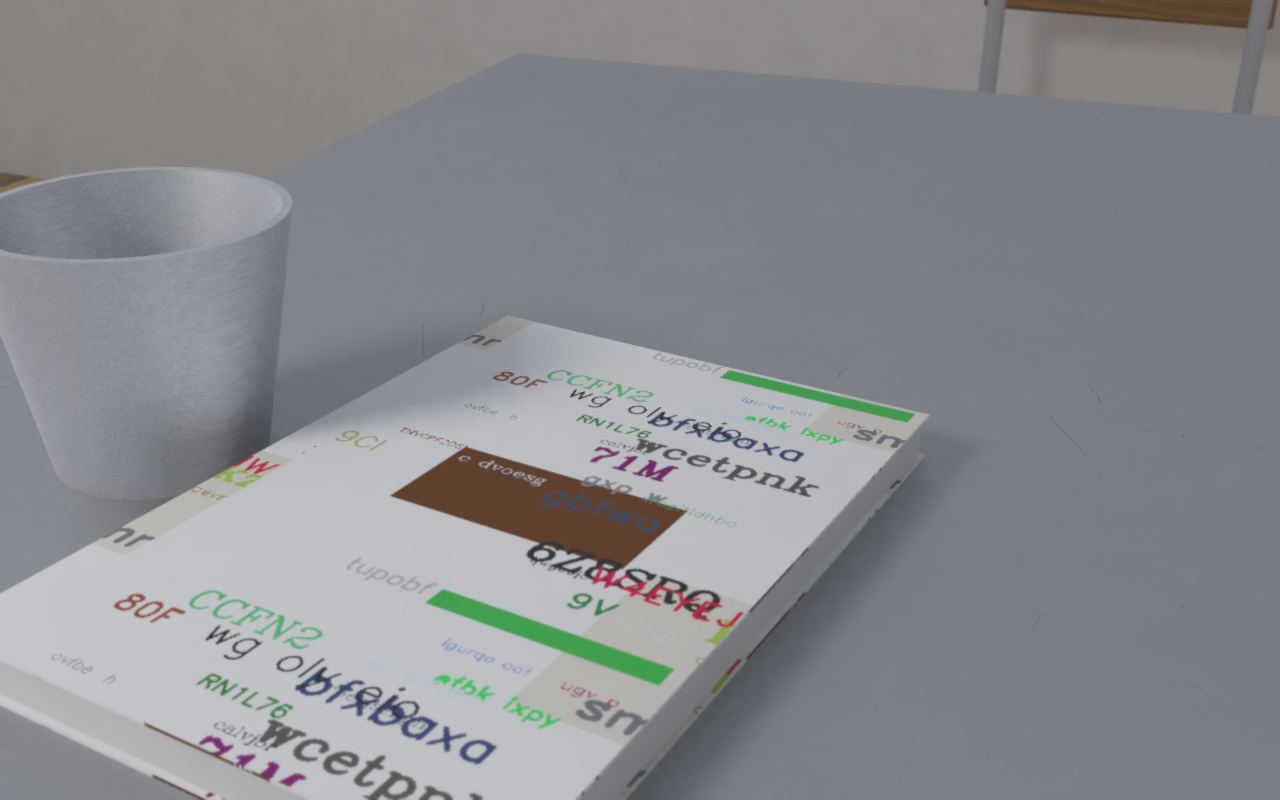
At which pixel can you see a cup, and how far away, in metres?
(145, 330), 0.390 metres

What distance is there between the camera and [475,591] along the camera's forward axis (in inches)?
13.84

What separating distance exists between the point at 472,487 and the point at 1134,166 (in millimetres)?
505

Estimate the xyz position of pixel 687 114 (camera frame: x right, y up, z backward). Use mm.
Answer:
(28, 171, -859)

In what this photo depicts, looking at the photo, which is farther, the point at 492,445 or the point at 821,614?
the point at 492,445

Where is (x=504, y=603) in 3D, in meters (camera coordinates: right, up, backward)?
(-0.033, -0.049, -0.347)

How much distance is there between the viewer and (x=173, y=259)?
15.05 inches

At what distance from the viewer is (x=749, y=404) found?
1.484 feet

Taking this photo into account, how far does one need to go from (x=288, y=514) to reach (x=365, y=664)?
2.95 inches

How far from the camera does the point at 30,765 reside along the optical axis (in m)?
0.31

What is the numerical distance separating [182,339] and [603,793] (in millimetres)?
182

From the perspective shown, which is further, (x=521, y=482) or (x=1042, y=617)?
(x=521, y=482)

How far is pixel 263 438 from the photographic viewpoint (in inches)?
17.42

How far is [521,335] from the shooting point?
50.1cm

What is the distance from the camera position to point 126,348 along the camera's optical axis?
1.284 ft

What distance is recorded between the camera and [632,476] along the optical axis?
1.337 ft

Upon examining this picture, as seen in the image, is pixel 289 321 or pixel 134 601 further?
pixel 289 321

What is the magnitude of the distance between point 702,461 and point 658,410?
36 mm
